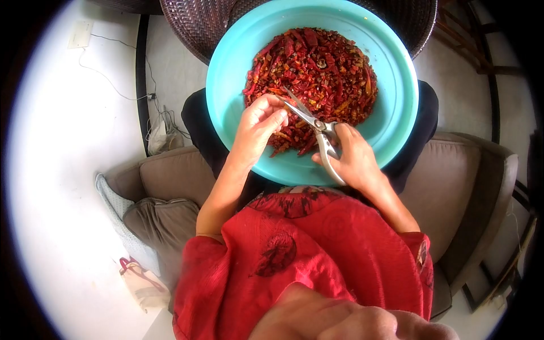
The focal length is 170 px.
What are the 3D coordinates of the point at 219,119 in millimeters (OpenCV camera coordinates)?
(-98, -94, 281)

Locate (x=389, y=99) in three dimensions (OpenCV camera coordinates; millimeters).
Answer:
(220, -144, 263)

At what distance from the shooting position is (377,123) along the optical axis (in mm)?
313

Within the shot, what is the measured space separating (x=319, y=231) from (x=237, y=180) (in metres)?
0.161

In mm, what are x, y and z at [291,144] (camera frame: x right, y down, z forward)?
(33, -63, 377)

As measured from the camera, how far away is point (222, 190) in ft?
1.005

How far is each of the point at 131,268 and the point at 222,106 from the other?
106.1cm

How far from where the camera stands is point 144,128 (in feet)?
2.882

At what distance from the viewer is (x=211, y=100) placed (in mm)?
254

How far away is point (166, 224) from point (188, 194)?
17.7 cm

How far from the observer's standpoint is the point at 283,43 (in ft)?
0.837

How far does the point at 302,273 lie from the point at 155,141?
37.05 inches

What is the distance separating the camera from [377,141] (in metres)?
0.315

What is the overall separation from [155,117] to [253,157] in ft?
3.283

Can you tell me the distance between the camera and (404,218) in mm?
281

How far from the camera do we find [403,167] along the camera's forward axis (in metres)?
0.320

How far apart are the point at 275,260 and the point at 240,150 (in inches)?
6.71

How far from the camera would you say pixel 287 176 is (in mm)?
362
